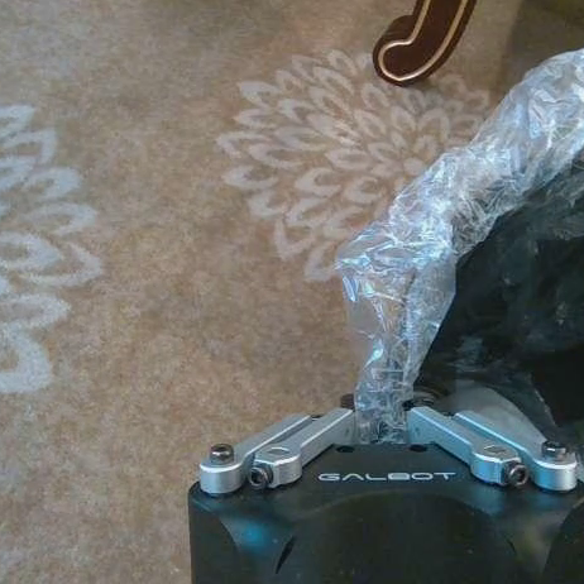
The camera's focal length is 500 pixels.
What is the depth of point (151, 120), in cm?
53.2
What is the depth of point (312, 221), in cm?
52.1
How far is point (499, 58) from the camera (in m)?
0.804
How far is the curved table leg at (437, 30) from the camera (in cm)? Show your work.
Physical size ≈ 6.5 cm
Edges: (414, 13), (455, 44)
Size in the image = √((455 - 414)² + (44 - 13)²) = 51 px
Distance = focal length · physical size / size in the image = 500 · 6.5 / 51 = 63.7 cm
